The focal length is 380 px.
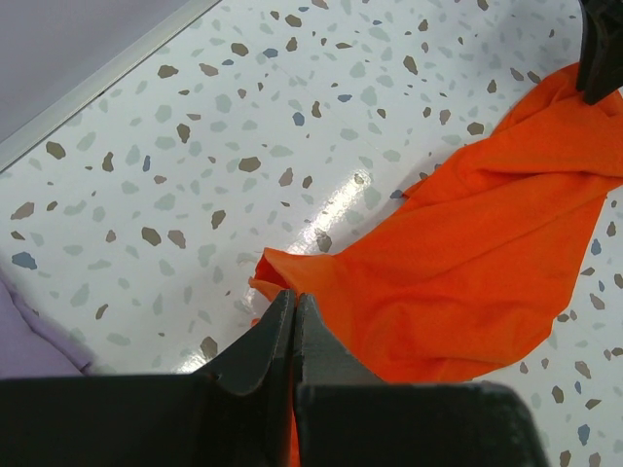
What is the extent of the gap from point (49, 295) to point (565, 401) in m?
0.48

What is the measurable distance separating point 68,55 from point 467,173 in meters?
0.39

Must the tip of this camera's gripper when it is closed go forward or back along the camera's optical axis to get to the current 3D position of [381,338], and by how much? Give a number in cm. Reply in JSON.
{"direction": "forward", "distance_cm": 17.1}

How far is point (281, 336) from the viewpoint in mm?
98

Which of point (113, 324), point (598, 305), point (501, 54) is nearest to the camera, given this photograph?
point (113, 324)

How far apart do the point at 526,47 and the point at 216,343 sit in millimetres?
490

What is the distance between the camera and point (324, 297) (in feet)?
0.95

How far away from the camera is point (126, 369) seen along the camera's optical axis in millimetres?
312

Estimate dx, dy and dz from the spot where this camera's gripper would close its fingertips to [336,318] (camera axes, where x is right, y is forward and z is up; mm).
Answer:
(23, 147, -39)

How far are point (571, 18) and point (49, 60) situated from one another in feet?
1.95

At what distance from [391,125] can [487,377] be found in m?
0.27

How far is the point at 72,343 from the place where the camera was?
1.008ft

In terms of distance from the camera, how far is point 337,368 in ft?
0.26

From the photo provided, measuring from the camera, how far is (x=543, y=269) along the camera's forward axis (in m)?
0.37

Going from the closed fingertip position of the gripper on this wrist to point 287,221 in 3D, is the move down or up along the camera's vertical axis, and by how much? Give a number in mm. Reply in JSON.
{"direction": "up", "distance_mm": 39}

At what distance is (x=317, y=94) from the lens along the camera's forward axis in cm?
39.8

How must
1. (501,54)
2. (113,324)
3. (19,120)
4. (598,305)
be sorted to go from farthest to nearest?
(501,54) > (598,305) > (19,120) > (113,324)

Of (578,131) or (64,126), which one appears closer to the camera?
(64,126)

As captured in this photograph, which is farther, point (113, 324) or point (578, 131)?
point (578, 131)

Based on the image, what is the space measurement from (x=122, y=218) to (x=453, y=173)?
311 mm

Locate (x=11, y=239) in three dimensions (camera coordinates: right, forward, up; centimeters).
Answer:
(-26.2, 32.0, -0.3)

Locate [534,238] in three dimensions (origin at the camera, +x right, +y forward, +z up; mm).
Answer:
(215, 373, -2)

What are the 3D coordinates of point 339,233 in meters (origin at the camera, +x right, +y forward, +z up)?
(0.021, 0.368, 0.003)

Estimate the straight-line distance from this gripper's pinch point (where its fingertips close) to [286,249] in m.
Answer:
0.21

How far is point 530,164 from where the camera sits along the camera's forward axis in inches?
15.06

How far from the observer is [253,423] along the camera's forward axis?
0.157 feet
